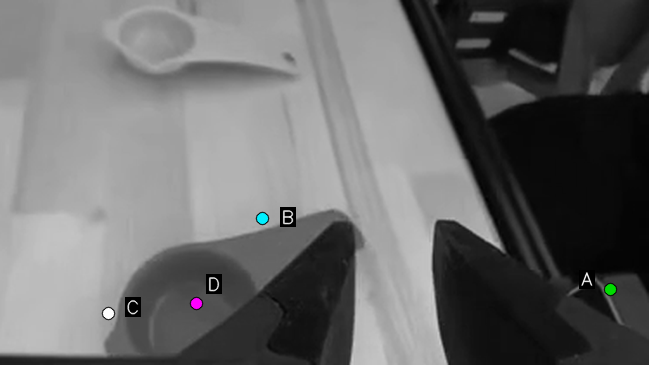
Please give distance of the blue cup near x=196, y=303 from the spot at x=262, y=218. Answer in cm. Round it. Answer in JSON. {"value_cm": 7}
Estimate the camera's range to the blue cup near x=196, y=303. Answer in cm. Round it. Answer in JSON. {"value_cm": 30}
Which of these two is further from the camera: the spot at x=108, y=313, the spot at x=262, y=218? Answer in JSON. {"value": "spot at x=262, y=218"}
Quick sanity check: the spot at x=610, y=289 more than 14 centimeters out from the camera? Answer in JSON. {"value": true}
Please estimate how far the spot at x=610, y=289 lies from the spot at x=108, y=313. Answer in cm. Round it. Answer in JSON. {"value_cm": 26}
